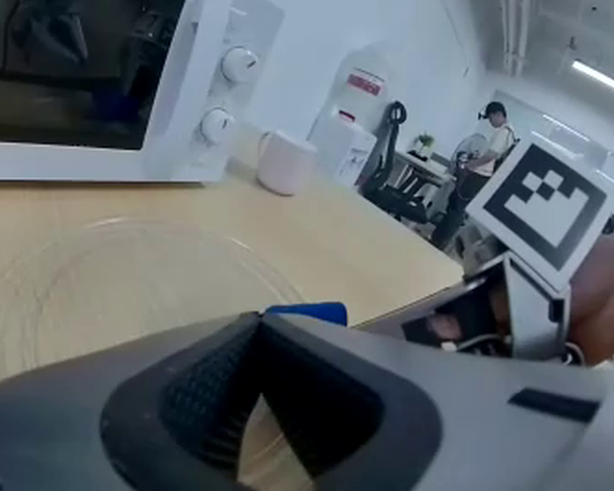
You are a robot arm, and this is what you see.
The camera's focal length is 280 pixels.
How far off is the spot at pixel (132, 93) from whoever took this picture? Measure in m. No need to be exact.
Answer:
0.21 metres
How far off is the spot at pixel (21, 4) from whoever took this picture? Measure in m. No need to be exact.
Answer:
0.09 metres
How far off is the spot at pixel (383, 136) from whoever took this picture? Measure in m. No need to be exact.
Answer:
2.27 metres
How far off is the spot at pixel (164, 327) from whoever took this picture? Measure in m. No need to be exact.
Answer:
0.19 metres
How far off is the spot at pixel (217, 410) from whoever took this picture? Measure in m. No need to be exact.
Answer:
0.09 metres
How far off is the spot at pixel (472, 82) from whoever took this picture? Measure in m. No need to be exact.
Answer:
3.46 metres
